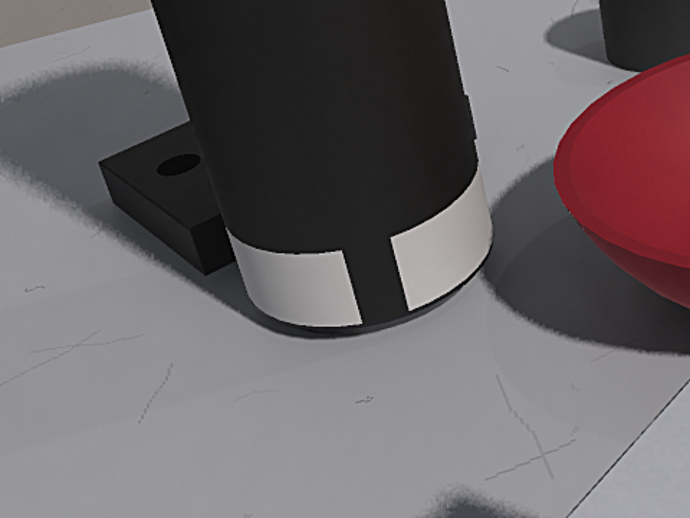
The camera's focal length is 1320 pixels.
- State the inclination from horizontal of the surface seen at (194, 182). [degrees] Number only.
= 0
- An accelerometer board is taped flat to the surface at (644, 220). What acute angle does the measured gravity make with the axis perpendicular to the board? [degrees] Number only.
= 44
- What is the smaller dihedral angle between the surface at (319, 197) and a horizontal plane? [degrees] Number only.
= 90
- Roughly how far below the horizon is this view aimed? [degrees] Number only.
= 30
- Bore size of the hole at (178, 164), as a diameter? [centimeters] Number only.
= 1.1
